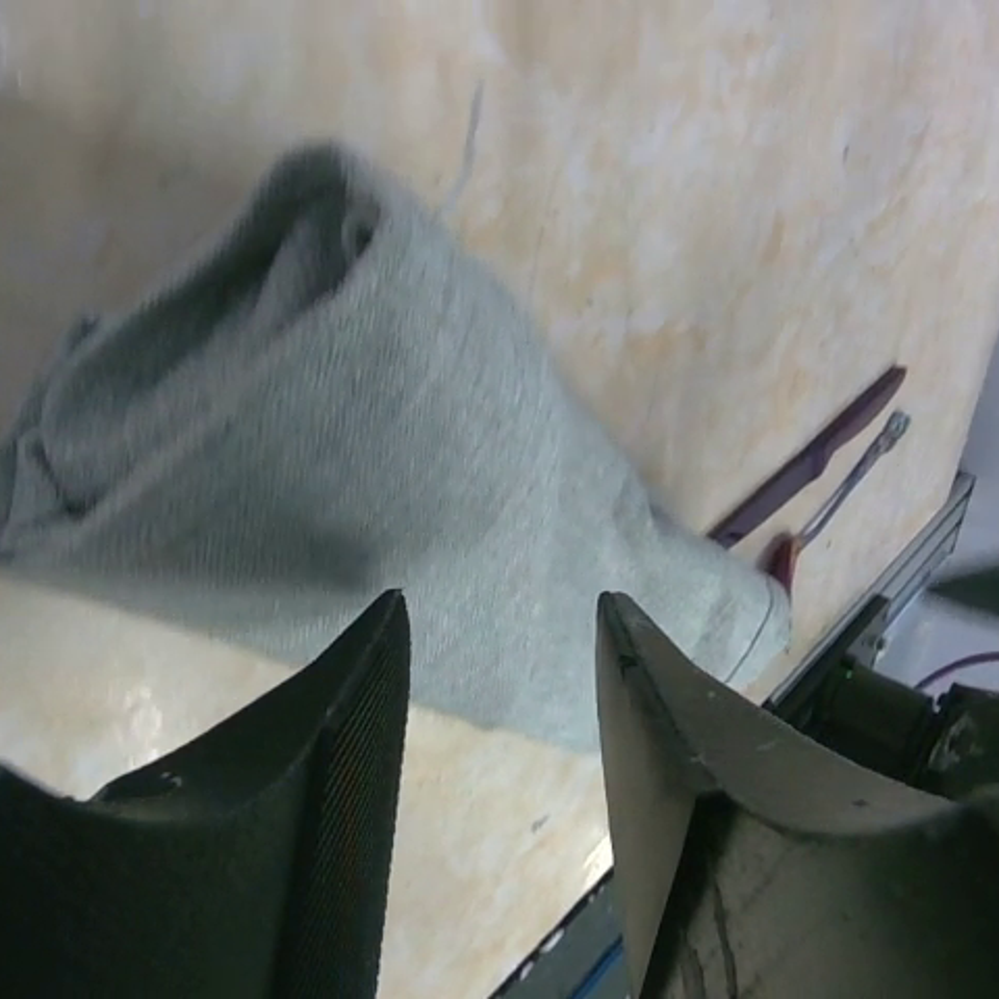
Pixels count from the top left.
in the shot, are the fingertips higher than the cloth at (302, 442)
No

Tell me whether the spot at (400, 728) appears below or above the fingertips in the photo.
Below

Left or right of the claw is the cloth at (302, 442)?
Left

